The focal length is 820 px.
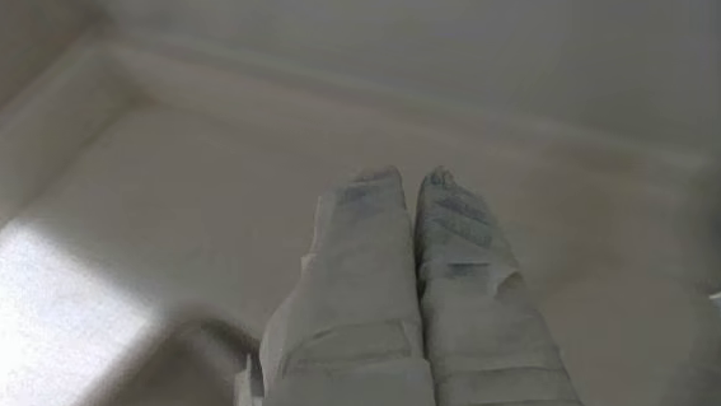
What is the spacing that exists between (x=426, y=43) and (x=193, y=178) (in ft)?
0.514

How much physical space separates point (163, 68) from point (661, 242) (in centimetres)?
25.6

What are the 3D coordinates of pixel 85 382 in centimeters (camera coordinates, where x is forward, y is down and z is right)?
(33.4, 7.5, -11.5)

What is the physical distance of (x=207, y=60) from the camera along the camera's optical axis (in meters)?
0.382

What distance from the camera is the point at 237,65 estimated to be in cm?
36.8

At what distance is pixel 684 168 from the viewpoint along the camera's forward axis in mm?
236

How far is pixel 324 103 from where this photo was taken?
1.091 ft

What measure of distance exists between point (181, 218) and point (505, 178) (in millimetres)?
159

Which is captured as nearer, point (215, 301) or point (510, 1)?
point (510, 1)

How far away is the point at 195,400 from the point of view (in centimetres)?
35.6

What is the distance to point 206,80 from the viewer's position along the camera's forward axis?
0.385m

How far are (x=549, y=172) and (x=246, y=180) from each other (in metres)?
0.151

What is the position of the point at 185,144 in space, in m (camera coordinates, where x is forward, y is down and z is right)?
(0.407, -0.029, -0.088)

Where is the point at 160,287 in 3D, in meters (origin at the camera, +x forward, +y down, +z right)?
(0.350, 0.036, -0.087)

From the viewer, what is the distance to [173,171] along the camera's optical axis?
398 millimetres

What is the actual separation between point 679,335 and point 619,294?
2.2 centimetres

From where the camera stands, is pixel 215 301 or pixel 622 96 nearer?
pixel 622 96

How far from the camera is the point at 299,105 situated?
0.343m

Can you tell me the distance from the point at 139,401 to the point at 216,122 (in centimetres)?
14.1

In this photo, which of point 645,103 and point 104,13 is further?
point 104,13

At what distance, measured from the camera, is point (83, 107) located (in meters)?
0.439
